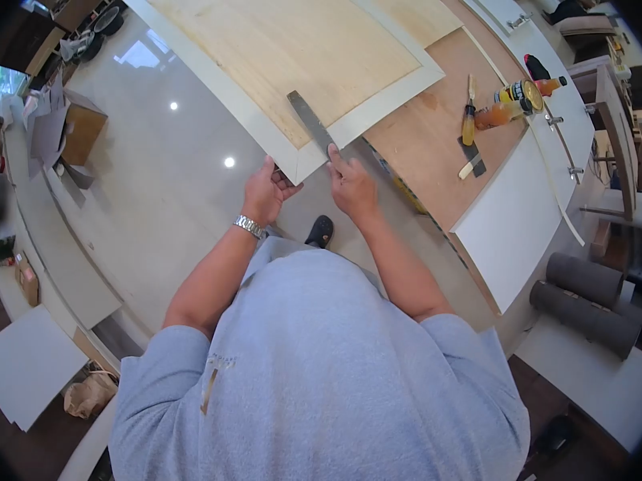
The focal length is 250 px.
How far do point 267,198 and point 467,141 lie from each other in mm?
504

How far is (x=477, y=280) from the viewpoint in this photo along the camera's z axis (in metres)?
0.581

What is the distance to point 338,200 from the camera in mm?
447

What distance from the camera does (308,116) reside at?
436 millimetres

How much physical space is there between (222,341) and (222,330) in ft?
0.079

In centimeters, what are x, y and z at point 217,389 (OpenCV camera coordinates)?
(-8.6, 12.5, 16.6)

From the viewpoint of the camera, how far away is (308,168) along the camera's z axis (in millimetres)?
463

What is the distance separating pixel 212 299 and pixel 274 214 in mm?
197

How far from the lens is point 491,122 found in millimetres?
447

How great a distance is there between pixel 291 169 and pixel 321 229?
79.2 cm

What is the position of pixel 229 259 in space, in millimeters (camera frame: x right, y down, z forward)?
(-145, 30, 371)

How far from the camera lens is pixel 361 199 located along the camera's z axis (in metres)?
0.422

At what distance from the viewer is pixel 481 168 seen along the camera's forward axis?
0.533 m

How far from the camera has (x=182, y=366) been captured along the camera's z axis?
0.209 metres

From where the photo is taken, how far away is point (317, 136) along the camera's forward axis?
1.469ft

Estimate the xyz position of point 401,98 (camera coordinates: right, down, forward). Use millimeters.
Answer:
(175, -309, 455)

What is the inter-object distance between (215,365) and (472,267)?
62.2cm

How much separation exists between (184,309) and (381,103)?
1.724 ft
